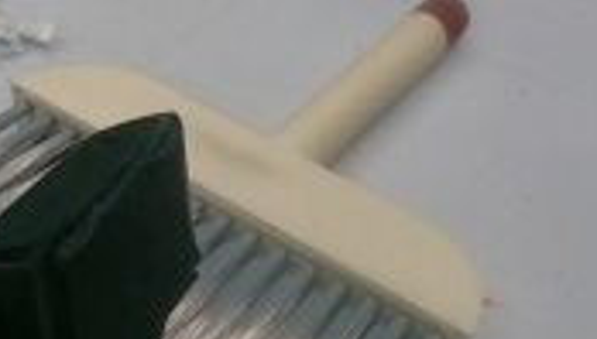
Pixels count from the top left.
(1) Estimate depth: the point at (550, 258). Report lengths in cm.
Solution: Roughly 24.5 cm from the viewpoint.
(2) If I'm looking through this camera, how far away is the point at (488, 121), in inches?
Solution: I'd estimate 11.8 in.
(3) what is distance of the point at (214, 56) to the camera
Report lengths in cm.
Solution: Its depth is about 30.8 cm.
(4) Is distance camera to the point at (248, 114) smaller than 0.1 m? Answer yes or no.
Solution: no
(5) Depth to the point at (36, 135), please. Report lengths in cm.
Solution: About 23.6 cm.
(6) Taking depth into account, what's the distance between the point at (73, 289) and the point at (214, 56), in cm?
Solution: About 24.3 cm, straight-line.
